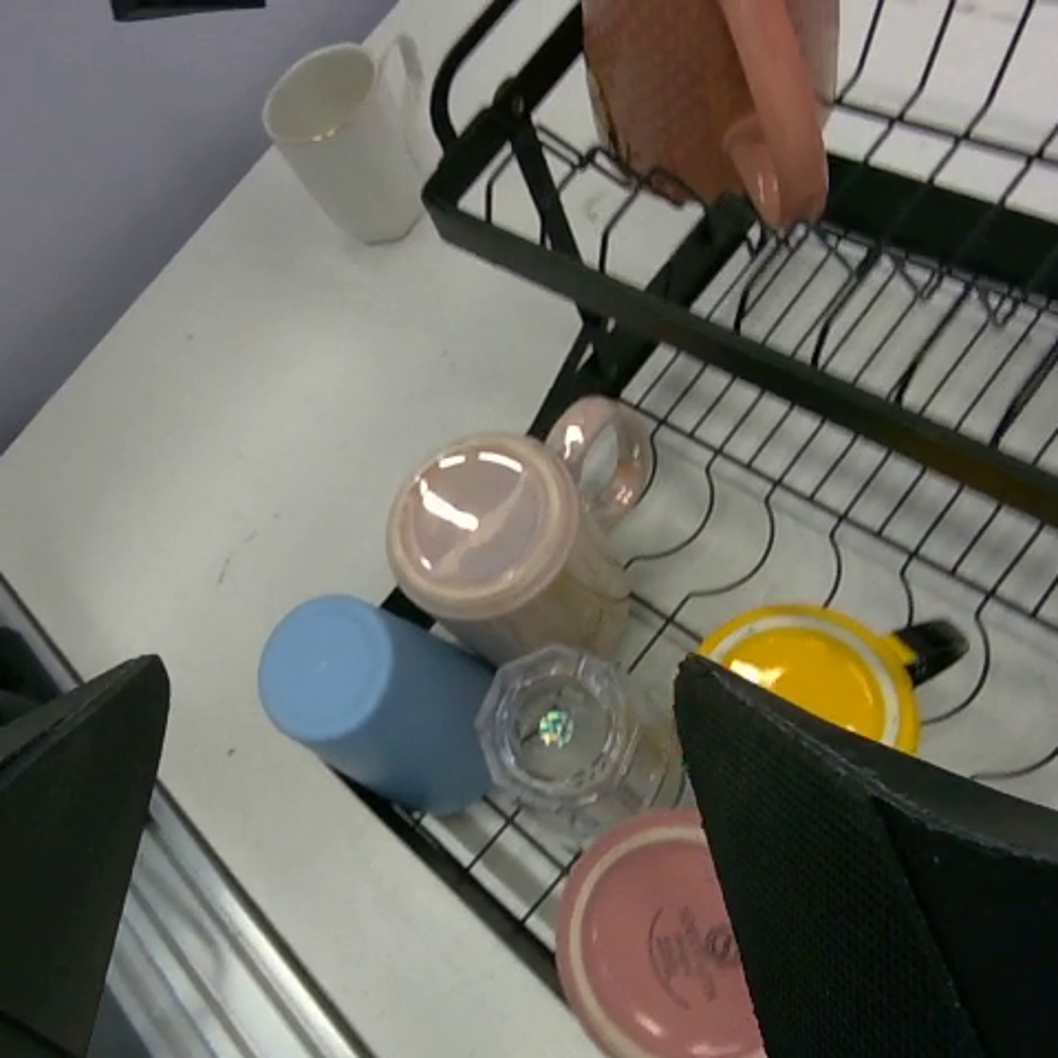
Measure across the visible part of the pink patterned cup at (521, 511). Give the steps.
Actual size ≈ 9.1 cm
Edges: (515, 434), (533, 652)
Apparent size = √((533 - 515)² + (652 - 434)²) = 219 px
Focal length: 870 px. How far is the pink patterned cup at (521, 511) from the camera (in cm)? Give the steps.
Distance = focal length · actual size / apparent size = 870 · 9.1 / 219 = 36.2 cm
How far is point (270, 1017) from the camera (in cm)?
45.1
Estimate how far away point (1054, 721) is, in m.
0.37
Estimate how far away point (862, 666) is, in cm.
30.9
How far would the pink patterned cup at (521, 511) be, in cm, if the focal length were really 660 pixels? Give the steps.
Distance = focal length · actual size / apparent size = 660 · 9.1 / 219 = 27.4 cm
